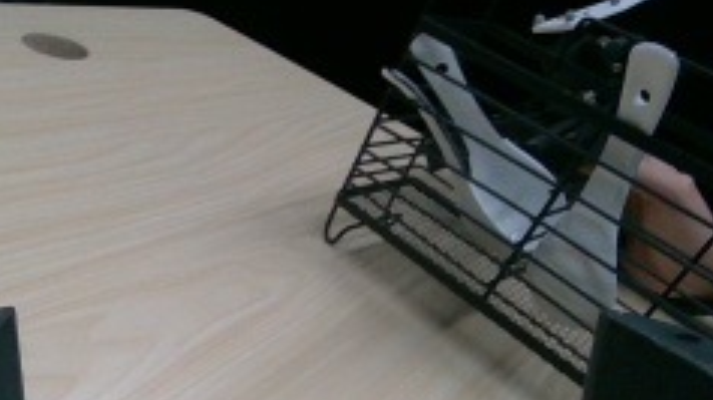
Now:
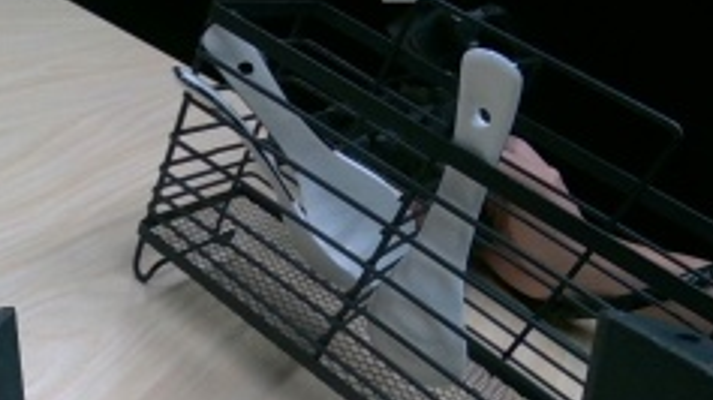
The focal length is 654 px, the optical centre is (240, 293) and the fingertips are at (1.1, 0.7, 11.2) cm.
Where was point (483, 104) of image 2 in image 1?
[644, 86]
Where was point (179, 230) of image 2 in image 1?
[375, 200]
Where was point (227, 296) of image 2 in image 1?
[411, 251]
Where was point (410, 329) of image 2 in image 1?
[569, 271]
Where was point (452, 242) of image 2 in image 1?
[609, 198]
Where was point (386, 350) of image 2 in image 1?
[548, 289]
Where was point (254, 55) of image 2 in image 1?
[450, 58]
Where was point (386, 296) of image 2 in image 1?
[551, 244]
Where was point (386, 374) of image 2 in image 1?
[548, 310]
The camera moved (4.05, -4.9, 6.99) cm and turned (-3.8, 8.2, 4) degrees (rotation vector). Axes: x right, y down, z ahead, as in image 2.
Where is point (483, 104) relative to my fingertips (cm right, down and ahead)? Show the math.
Same point in image 1: (644, 86)
Lens distortion: small
Without the rotation = (644, 86) rotated by (3.8, -8.2, -4) degrees = (517, 31)
Parallax in y = 31 − 104 = -73 px
Pixels from centre = 31 − 293 = -262 px
Depth = (focal length × move down − pixels from centre × move ahead) ÷ parallax = (654 × (-4.9) − (-262) × 6.99) ÷ (-73) = (-3204.6 − (-1831.38)) ÷ (-73) = -1373.22 ÷ (-73) = 18.8 cm
Right of the camera = (x − centre x) × depth ÷ focal length = (483 − 240) × 18.8 ÷ 654 = 7.0 cm
Down from the camera = (y − centre y) × depth ÷ focal length = (104 − 293) × 18.8 ÷ 654 = -5.4 cm
Offset = (right, down, depth) − fingertips = (7.0, -5.4, 18.8) − (1.1, 0.7, 11.2) = (5.9, -6.1, 7.6) cm
Would the fingertips close on that exact spot? no
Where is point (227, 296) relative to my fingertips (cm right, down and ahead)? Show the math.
Same point in image 1: (411, 251)
Lens distortion: small
Without the rotation = (411, 251) rotated by (3.8, -8.2, -4) degrees = (310, 200)
Parallax in y = 200 − 296 = -96 px
Pixels from centre = 200 − 293 = -93 px
Depth = (focal length × move down − pixels from centre × move ahead) ÷ parallax = (654 × (-4.9) − (-93) × 6.99) ÷ (-96) = (-3204.6 − (-650.07)) ÷ (-96) = -2554.53 ÷ (-96) = 26.6 cm
Right of the camera = (x − centre x) × depth ÷ focal length = (227 − 240) × 26.6 ÷ 654 = -0.5 cm
Down from the camera = (y − centre y) × depth ÷ focal length = (296 − 293) × 26.6 ÷ 654 = 0.1 cm
Offset = (right, down, depth) − fingertips = (-0.5, 0.1, 26.6) − (1.1, 0.7, 11.2) = (-1.6, -0.6, 15.4) cm
Would the fingertips close on that exact spot? no
